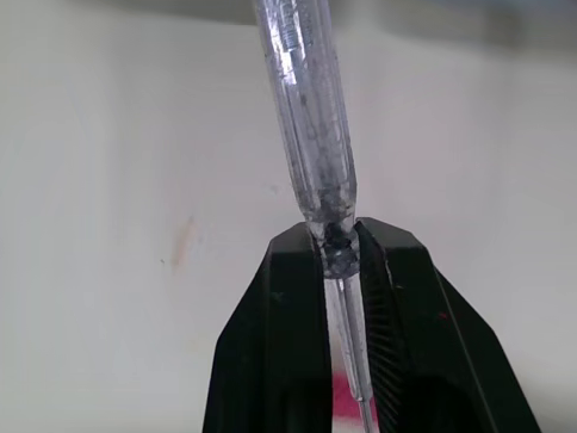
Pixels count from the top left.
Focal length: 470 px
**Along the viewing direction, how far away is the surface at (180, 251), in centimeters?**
About 19.6 cm from the camera.

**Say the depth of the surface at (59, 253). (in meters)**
The surface at (59, 253) sits about 0.197 m away.

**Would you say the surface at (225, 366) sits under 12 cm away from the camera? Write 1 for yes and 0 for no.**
1

